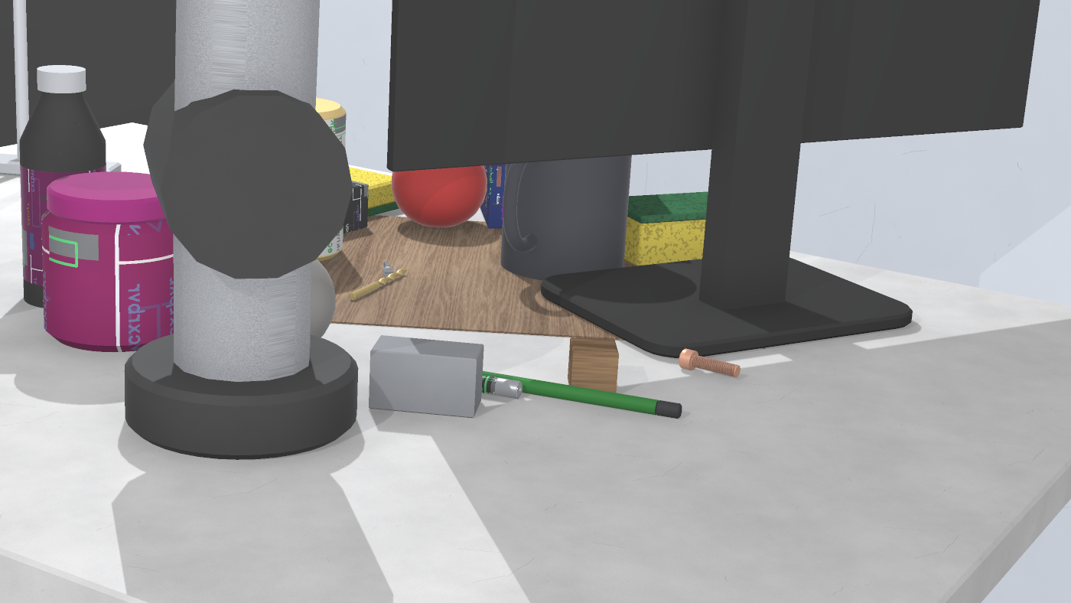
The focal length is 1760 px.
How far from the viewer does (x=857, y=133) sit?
4.061ft

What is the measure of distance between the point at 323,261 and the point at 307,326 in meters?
0.340

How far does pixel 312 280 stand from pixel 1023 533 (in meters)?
0.431

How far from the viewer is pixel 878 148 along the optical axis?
5.122 feet

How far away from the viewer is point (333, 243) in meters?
1.282

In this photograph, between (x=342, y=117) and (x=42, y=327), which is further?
(x=342, y=117)

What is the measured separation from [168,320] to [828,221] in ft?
2.382

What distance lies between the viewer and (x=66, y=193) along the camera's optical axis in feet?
3.436

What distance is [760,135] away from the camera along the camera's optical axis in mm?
1159

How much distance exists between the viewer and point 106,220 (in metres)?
1.038

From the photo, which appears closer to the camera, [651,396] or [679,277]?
[651,396]

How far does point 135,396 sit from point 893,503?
39.8 centimetres

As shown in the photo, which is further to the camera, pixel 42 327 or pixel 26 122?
pixel 26 122

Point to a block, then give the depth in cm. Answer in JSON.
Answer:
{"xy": [593, 363], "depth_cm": 103.2}

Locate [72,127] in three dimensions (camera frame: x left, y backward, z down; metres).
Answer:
(0.293, -1.114, -0.110)

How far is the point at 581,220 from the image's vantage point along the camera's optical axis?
1.251m

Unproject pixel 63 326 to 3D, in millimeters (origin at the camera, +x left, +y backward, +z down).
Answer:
(284, -1060, 15)

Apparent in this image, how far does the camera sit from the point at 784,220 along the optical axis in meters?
1.190
